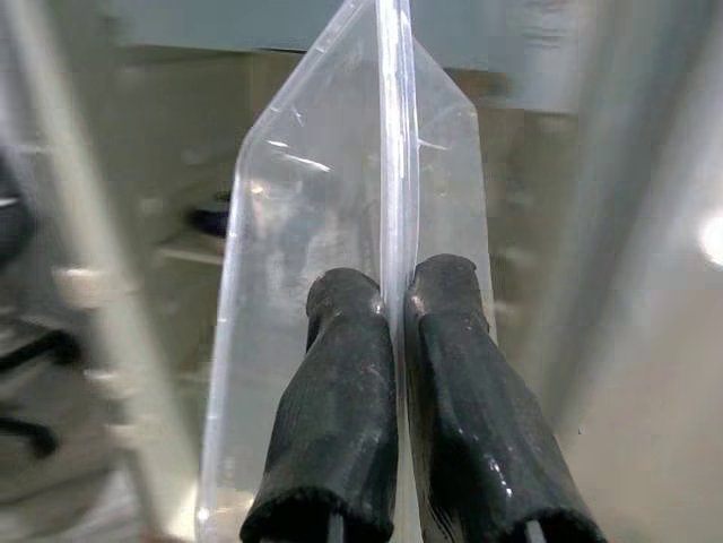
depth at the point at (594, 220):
0.25 metres.
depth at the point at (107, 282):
0.43 metres.
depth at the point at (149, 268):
0.48 metres.
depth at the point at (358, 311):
0.08 metres.
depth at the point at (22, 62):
0.32 metres.
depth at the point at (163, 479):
0.57 metres.
